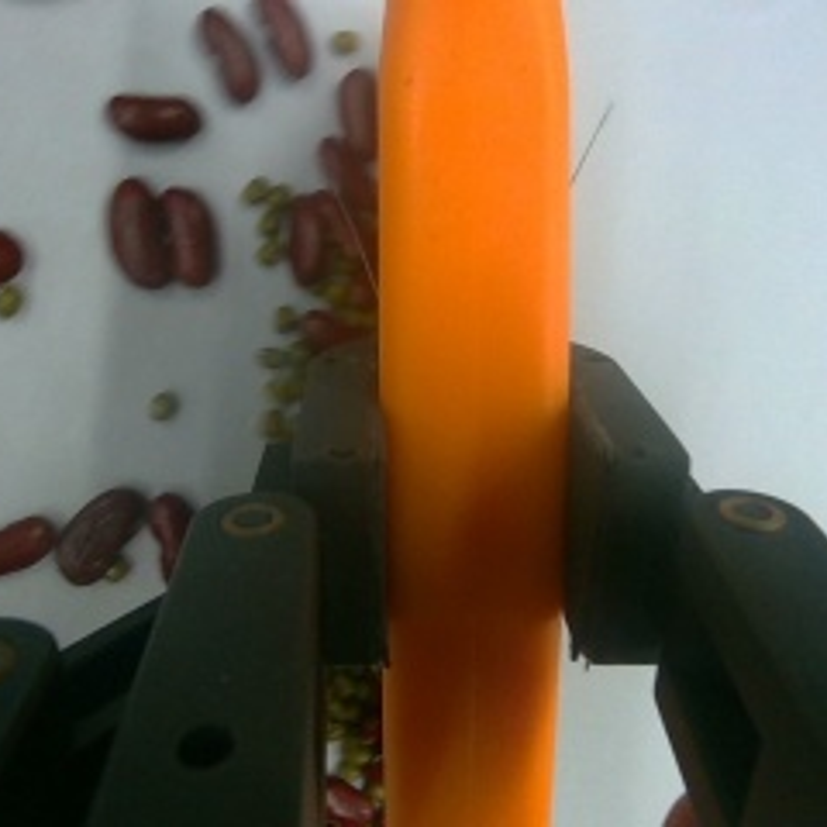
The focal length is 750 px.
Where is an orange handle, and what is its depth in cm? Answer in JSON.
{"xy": [470, 80], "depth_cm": 6.9}
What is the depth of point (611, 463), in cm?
6.8
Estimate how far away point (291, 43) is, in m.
0.135
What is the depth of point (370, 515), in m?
0.067
